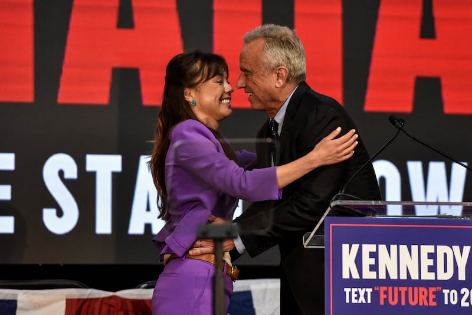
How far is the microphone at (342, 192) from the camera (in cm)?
739.4
